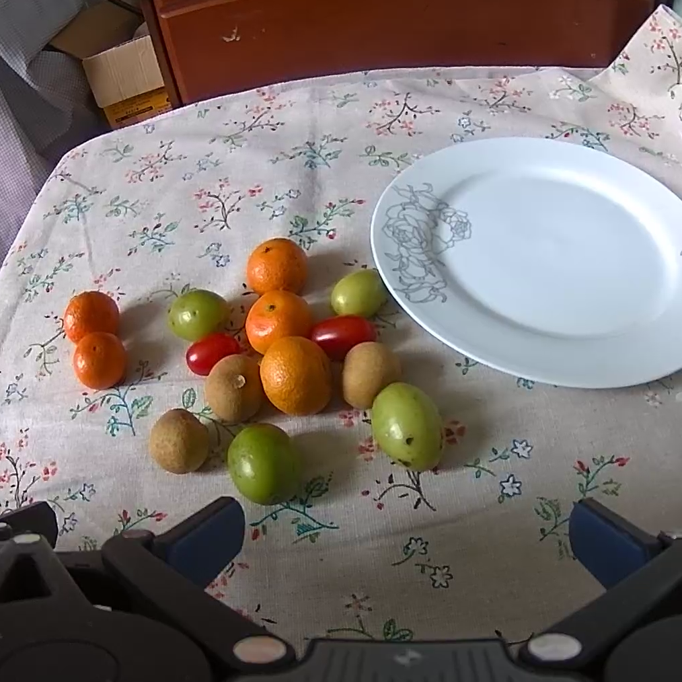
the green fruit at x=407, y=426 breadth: 2.8cm
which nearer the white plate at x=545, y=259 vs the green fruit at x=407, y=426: The green fruit
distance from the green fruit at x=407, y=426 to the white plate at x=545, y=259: 13.5cm
